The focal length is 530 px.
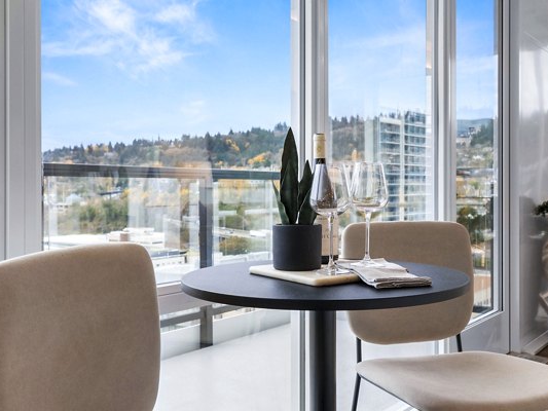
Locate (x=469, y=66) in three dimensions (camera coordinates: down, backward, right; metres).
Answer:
(-0.76, -2.89, 1.06)

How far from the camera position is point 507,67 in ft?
10.4

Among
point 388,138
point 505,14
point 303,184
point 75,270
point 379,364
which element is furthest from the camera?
point 505,14

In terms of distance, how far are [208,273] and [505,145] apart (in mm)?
2461

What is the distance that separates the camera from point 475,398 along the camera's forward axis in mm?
1306

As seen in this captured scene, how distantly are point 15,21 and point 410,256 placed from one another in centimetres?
131

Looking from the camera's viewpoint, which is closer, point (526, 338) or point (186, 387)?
point (186, 387)

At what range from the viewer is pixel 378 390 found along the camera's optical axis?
7.39 ft

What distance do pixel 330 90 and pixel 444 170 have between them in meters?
0.95

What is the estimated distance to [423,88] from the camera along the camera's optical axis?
258cm

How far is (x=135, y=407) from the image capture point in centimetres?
104

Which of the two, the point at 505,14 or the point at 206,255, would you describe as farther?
the point at 505,14

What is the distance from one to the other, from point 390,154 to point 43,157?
1.52 meters

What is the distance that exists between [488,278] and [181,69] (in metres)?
2.28

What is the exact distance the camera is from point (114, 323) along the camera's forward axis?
3.33 ft

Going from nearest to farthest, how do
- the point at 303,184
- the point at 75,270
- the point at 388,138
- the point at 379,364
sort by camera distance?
the point at 75,270 → the point at 303,184 → the point at 379,364 → the point at 388,138

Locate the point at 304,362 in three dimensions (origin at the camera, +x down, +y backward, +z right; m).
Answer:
(0.57, -1.94, 0.11)

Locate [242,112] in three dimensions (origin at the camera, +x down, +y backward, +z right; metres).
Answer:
(-0.32, -1.83, -0.11)

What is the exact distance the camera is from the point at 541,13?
338 cm

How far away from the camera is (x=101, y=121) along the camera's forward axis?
4.76 feet

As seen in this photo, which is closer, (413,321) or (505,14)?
(413,321)

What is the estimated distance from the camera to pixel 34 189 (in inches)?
49.5

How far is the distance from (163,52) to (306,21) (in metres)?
0.62
